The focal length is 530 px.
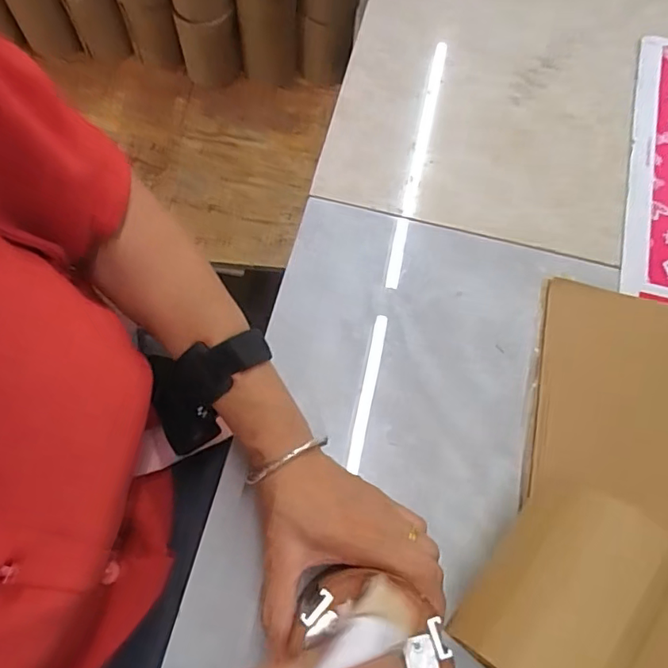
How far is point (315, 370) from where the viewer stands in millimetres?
401

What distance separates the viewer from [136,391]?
0.299m

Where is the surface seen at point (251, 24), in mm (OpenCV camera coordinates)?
(-115, -430, 749)

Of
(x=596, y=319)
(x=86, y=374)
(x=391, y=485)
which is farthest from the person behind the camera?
(x=596, y=319)

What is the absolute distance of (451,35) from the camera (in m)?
0.540

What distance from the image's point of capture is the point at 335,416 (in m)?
0.386

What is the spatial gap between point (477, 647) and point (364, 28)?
0.545 metres

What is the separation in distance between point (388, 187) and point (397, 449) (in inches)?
8.92

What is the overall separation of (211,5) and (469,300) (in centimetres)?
57.9

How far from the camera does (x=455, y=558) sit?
0.356 meters

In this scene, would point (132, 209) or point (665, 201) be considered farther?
point (665, 201)

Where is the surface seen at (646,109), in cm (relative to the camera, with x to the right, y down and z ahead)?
(29.1, -20.9, 51.5)

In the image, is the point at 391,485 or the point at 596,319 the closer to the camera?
the point at 391,485

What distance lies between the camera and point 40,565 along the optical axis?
219mm

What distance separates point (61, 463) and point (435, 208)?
0.354 m

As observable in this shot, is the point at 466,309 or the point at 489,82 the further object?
the point at 489,82

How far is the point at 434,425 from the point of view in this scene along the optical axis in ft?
1.292

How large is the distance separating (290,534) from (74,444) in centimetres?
13.2

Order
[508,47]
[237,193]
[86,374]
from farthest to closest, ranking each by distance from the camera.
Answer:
[237,193], [508,47], [86,374]

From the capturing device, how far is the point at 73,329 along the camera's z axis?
0.855 feet

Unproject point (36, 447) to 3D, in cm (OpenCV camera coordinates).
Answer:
(-12.9, 4.9, 22.2)

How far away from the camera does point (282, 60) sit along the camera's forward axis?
0.814 meters

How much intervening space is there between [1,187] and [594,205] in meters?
0.448
